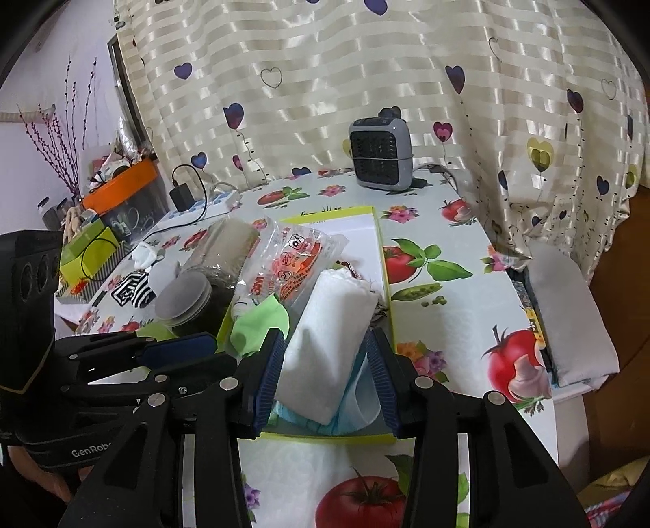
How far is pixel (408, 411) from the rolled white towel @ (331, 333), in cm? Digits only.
9.0
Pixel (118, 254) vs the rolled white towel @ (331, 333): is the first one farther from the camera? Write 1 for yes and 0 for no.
1
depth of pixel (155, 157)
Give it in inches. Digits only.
23.5
